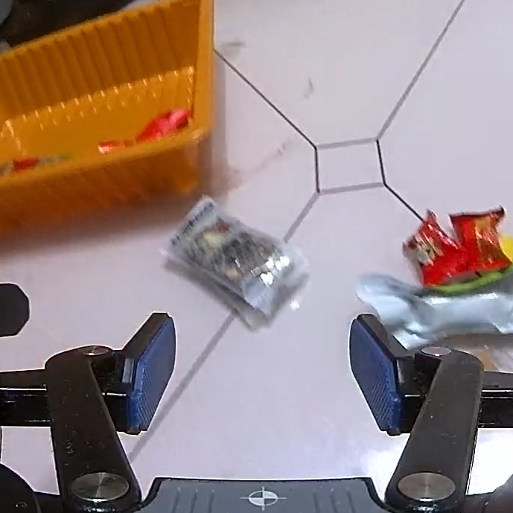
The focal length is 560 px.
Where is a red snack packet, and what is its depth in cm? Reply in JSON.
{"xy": [439, 257], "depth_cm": 29.7}
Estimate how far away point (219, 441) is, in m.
0.268
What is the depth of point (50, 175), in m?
0.349
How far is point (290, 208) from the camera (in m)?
0.371
